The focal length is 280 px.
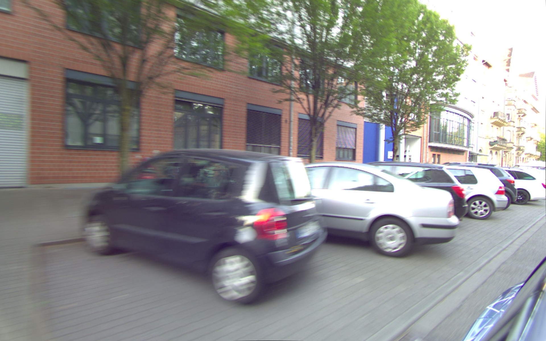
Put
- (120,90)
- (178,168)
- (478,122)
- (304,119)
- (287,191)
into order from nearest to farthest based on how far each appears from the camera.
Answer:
(287,191) → (178,168) → (120,90) → (304,119) → (478,122)

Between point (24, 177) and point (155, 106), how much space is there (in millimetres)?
4685

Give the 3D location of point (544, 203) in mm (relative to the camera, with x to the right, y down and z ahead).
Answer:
(11181, 1437, 11486)

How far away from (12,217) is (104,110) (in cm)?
552

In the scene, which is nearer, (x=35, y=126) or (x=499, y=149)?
(x=35, y=126)

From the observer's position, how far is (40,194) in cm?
765

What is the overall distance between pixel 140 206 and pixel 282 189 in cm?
187

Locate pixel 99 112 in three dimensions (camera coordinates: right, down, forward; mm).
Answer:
(-6012, -1866, 10022)

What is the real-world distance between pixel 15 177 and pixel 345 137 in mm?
16901

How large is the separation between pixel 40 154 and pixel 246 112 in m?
8.22

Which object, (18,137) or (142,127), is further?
(142,127)

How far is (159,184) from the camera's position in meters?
3.68

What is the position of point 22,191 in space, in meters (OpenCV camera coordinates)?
(-7.00, 0.66, 7.99)

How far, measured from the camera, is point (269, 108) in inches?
582

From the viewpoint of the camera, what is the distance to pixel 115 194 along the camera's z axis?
12.8ft

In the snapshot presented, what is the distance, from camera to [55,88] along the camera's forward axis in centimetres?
905

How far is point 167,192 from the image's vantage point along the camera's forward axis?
351 cm

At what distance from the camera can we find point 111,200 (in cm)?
392

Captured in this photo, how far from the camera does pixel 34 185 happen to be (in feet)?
28.8

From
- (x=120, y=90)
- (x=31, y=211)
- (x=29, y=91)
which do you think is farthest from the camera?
(x=29, y=91)

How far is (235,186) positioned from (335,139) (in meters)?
16.2

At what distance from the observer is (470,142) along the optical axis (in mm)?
34598

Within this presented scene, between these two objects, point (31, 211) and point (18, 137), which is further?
point (18, 137)
